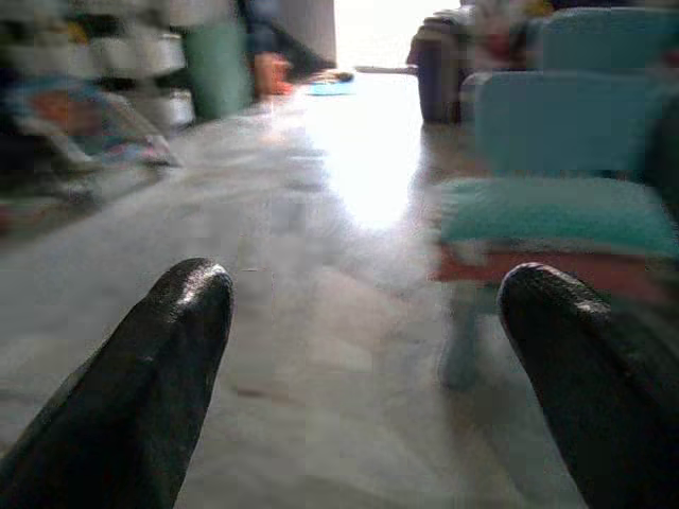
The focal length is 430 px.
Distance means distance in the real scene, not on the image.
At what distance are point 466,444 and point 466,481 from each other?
7.8cm

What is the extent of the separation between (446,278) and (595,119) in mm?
475

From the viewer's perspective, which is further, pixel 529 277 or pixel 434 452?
pixel 434 452

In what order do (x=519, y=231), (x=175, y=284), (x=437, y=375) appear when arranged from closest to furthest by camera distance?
1. (x=175, y=284)
2. (x=519, y=231)
3. (x=437, y=375)

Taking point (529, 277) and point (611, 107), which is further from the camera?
point (611, 107)

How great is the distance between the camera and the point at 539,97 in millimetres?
921

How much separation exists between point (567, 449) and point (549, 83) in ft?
3.27

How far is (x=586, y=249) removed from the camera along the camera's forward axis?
83.2cm

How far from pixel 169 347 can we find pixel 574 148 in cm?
105.9

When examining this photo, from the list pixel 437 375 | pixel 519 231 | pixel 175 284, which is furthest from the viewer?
pixel 437 375

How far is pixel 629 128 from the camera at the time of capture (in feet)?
2.99

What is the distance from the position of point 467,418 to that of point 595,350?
3.248 ft

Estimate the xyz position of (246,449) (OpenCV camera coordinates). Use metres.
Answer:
(-0.207, 0.419, 0.923)

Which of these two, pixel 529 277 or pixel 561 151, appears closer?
pixel 529 277

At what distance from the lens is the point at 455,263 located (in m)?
0.85

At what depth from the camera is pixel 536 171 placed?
0.98 metres

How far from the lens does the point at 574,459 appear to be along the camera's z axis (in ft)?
0.26

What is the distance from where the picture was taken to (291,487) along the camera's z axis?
33.78 inches

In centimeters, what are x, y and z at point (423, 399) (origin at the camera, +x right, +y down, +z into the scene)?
(18.9, 34.1, 101.0)

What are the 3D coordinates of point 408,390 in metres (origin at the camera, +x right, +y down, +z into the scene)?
(0.157, 0.327, 1.031)

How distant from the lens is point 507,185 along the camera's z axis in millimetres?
909

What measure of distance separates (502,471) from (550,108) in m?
0.77

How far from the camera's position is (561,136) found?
94.2 centimetres
